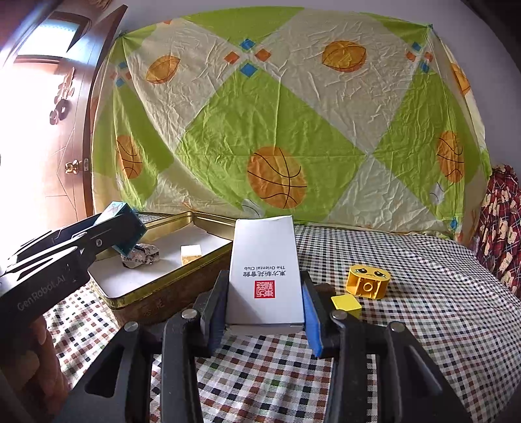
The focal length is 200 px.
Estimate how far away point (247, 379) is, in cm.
12.6
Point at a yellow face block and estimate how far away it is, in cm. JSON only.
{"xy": [368, 281], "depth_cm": 23.3}
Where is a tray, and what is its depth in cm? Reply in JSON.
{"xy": [169, 283], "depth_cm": 18.7}
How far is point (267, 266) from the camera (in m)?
0.112
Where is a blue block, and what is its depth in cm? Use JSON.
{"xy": [117, 210], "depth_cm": 12.5}
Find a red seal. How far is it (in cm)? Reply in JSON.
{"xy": [265, 289], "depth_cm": 10.2}
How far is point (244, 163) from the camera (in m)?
0.498
